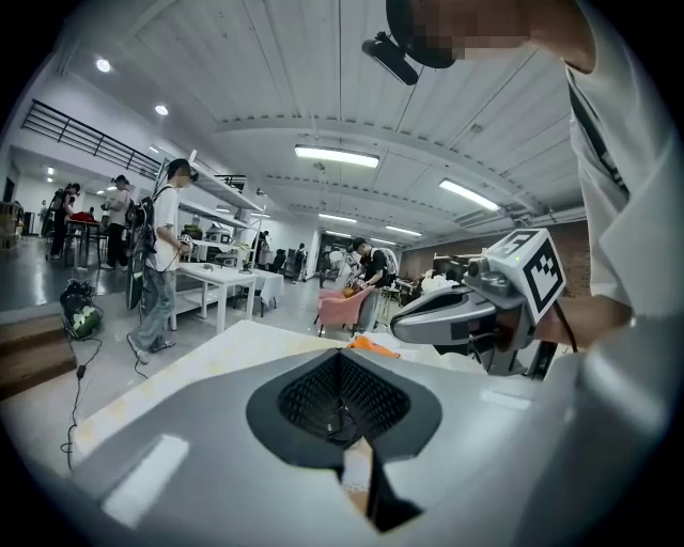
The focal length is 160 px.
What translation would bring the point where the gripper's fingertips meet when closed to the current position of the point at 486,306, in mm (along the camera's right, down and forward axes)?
(124, -22, 4)

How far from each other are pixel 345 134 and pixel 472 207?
11.119 feet

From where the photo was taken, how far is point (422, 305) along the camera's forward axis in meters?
0.17

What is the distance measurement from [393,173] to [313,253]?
3308 mm

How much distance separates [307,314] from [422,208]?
12.587ft

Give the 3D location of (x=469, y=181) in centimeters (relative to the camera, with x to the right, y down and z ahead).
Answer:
(231.6, -161.6, 219.4)

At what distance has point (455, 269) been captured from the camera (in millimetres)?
3886

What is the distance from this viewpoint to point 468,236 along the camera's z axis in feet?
13.78

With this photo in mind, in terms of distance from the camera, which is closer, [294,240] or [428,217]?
[428,217]

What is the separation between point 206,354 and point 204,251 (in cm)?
577.1

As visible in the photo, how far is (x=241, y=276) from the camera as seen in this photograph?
1.54 meters

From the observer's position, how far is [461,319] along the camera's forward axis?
118 millimetres

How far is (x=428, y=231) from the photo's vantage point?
16.238 ft

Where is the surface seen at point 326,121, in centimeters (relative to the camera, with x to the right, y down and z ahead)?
(-17.7, -200.4, 168.2)

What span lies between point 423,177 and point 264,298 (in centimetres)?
353.7

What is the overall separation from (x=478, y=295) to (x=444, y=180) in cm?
275.4

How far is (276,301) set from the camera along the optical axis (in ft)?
10.65

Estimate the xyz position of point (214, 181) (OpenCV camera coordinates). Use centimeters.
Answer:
(-164.6, -118.8, 163.4)

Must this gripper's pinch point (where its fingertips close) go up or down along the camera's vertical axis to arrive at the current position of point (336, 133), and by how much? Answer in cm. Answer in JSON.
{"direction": "up", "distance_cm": 186.2}

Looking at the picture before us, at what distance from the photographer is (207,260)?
445.9 centimetres

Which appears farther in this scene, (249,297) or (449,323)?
(249,297)

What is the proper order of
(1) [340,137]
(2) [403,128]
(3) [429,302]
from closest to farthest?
1. (3) [429,302]
2. (2) [403,128]
3. (1) [340,137]

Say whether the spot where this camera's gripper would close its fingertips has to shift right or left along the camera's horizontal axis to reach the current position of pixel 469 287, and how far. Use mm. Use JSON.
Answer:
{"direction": "right", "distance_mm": 152}

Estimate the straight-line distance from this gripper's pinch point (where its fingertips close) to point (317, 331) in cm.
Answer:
251.7

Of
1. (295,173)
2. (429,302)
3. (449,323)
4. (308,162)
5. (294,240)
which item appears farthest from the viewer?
(294,240)

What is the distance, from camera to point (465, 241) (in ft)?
14.13

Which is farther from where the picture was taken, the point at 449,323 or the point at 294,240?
the point at 294,240
